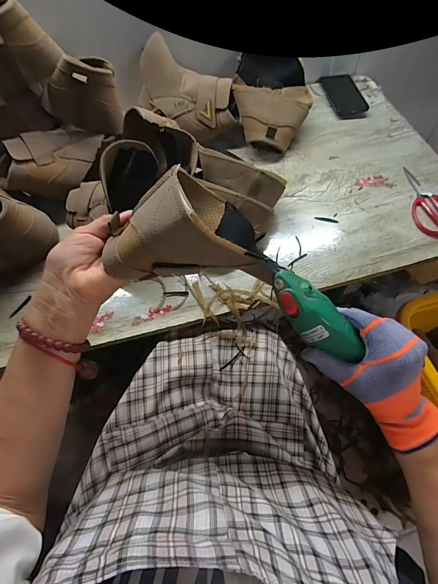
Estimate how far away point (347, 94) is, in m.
0.82
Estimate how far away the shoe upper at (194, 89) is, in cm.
67.4
